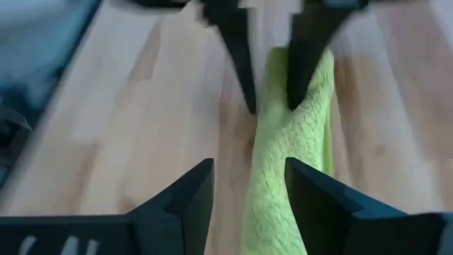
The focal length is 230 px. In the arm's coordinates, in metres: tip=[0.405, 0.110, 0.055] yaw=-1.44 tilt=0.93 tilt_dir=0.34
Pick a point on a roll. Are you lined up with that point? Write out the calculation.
Roll: at (279, 191)
Where the gripper would land, going straight down: (264, 193)
Offset right in the picture ≈ 0.009 m
Offset up in the picture ≈ 0.001 m
Picture right, in the arm's axes = (cos(yaw), sin(yaw)) = (cos(-1.44), sin(-1.44)) = (0.130, -0.991)
Picture up, in the arm's axes = (-sin(yaw), cos(yaw)) = (0.991, 0.130)
Move = offset right * picture right + offset up * picture up = 0.009 * (0.130, -0.991) + 0.001 * (0.991, 0.130) = (0.002, -0.009) m
Target = tip + move = (0.405, 0.110) + (0.002, -0.009) = (0.407, 0.101) m
Distance to move = sqrt(0.002^2 + (-0.009)^2) = 0.009 m
Lined up (within 0.02 m)? 0.009 < 0.02, so yes
